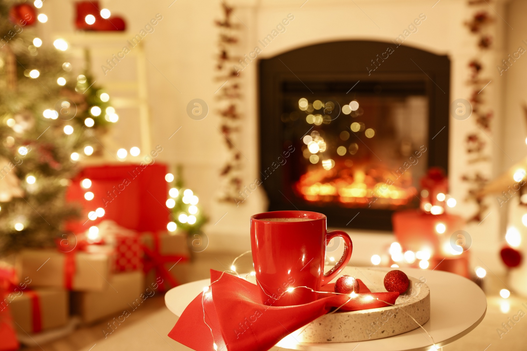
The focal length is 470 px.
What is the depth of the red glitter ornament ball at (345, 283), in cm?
59.7
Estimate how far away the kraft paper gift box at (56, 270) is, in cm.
180.5
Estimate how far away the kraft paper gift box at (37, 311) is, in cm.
174.5
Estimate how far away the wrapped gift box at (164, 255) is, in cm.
218.9
